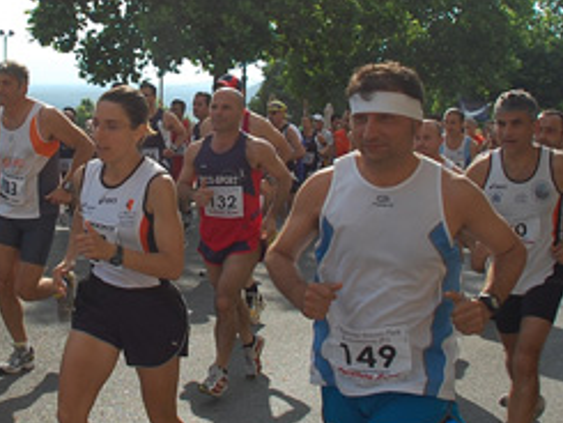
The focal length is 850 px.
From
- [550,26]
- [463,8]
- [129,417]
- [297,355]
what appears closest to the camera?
[129,417]

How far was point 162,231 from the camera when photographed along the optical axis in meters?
4.14

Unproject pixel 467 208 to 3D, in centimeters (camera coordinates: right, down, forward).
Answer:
(73, -2, 361)

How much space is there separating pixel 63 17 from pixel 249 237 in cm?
2166

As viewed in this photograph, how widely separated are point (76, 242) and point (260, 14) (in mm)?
20998

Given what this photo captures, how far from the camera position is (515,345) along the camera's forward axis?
5739 mm

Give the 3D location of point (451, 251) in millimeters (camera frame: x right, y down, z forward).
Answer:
(660, 150, 3614)

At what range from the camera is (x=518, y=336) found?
18.9 feet

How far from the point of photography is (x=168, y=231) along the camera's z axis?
163 inches

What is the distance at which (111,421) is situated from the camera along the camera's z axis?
5.66 metres

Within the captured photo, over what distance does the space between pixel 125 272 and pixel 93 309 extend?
0.77ft

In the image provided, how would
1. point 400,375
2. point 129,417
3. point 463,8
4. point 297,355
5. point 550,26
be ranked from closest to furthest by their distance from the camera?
1. point 400,375
2. point 129,417
3. point 297,355
4. point 463,8
5. point 550,26

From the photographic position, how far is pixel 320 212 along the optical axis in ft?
12.2

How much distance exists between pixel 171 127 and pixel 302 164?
5.56 m

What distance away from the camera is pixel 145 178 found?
4251mm

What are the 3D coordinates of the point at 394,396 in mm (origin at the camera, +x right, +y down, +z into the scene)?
(407, 690, 3452)

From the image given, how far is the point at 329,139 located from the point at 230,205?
15.8 metres

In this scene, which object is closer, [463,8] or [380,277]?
[380,277]

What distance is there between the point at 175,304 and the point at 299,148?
19.4 ft

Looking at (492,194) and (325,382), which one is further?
(492,194)

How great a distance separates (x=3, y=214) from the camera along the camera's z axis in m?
6.47

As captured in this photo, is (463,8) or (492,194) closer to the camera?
(492,194)

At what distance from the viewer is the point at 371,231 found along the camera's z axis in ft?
11.6
